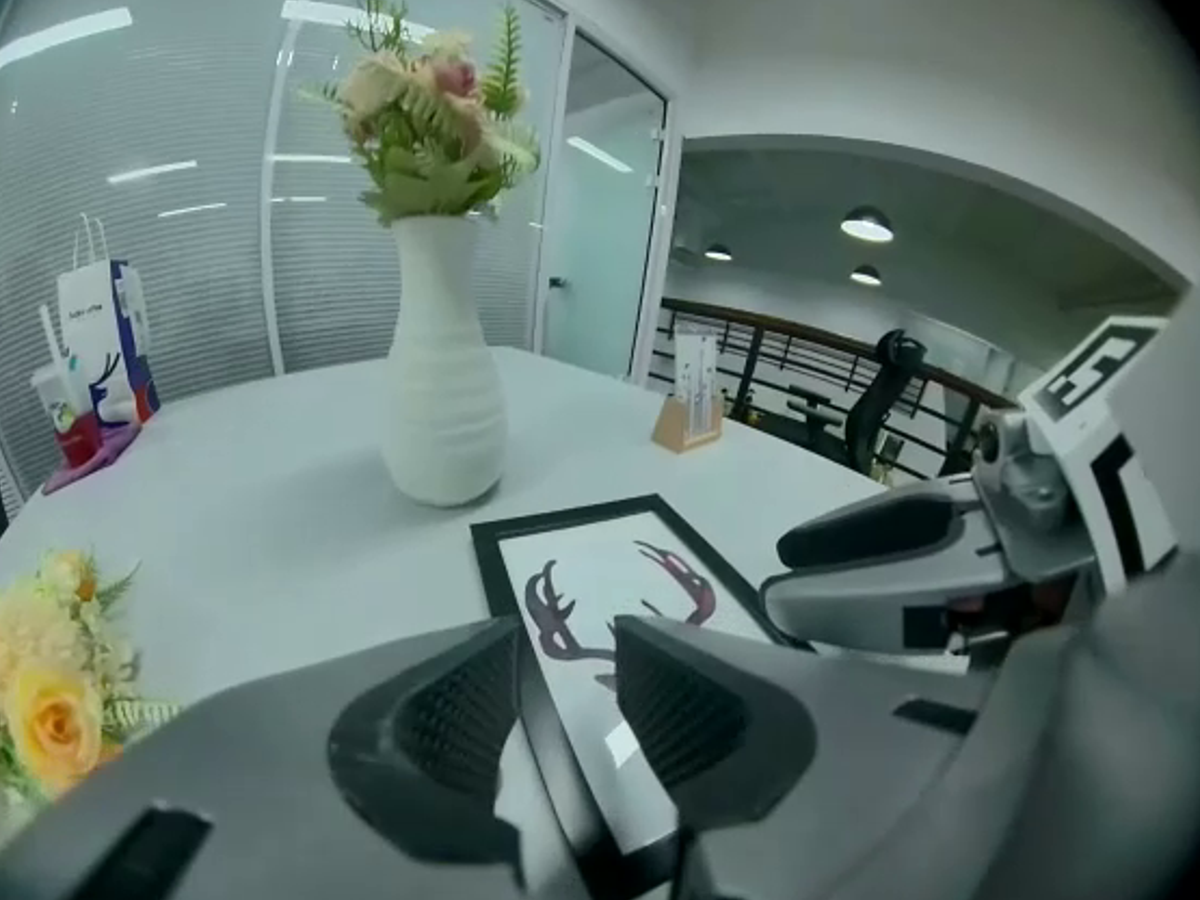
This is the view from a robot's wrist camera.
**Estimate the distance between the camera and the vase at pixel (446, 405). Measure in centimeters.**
~20.2 cm

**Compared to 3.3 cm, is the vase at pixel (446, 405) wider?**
yes

